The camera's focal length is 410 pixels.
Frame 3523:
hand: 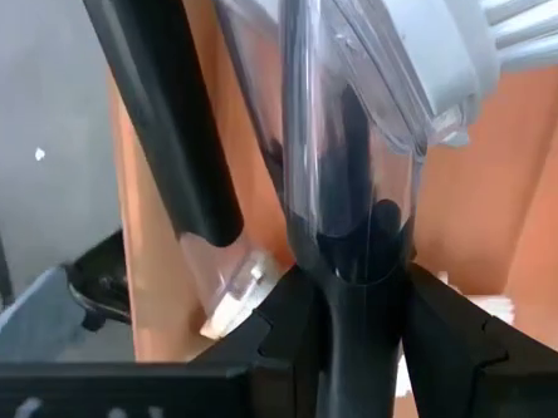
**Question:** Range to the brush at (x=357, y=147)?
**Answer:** 7.5 cm.

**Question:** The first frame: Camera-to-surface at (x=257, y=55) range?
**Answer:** 9.8 cm.

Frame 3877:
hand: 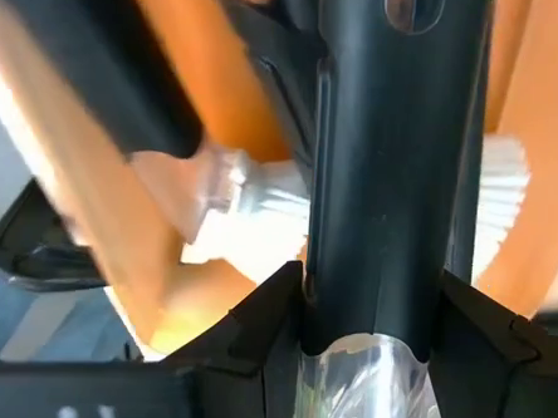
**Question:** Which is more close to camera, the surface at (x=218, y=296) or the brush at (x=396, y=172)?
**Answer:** The brush at (x=396, y=172).

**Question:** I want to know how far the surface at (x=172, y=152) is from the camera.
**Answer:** 14.6 cm.

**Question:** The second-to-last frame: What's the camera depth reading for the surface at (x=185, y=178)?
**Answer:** 17.0 cm.

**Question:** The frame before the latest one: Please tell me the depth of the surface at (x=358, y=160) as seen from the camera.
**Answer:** 7.5 cm.

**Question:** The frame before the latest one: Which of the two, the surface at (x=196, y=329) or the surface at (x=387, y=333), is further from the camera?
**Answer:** The surface at (x=196, y=329).

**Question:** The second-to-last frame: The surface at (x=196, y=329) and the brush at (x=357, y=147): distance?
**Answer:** 19.7 cm.

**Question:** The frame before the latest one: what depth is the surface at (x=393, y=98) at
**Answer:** 7.2 cm.

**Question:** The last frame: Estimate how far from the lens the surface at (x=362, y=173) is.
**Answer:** 7.0 cm.

